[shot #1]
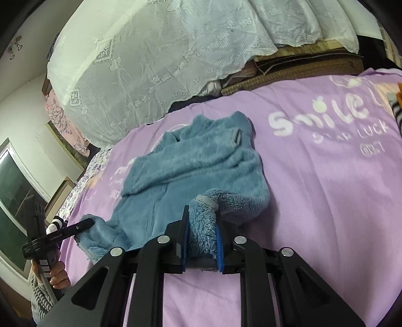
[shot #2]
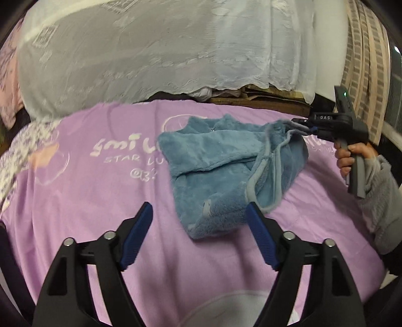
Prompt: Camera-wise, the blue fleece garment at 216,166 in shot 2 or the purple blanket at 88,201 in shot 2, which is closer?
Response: purple blanket

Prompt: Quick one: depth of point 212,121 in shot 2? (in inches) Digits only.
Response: 19

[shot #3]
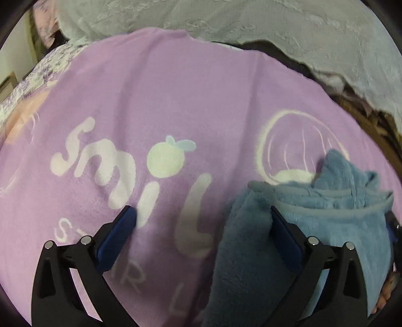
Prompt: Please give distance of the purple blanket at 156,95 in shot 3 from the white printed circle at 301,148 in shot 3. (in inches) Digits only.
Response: 7

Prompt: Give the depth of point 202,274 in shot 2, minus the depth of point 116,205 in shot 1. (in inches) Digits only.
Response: -8

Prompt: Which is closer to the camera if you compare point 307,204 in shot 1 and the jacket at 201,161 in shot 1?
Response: point 307,204 in shot 1

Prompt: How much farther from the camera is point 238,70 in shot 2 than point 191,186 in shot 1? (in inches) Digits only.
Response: 14

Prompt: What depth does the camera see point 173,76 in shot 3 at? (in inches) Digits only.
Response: 7

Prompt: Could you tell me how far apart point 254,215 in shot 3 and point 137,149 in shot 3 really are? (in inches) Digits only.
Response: 4

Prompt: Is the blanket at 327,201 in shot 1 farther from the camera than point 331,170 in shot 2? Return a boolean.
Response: false

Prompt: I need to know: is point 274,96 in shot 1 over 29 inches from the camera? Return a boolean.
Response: false

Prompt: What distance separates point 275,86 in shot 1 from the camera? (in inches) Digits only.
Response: 14

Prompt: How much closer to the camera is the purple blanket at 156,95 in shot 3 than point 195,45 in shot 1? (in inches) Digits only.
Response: 13

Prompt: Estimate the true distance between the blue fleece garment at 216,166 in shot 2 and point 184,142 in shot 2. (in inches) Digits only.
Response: 4

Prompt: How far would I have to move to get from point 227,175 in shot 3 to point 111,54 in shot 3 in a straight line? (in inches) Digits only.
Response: 13

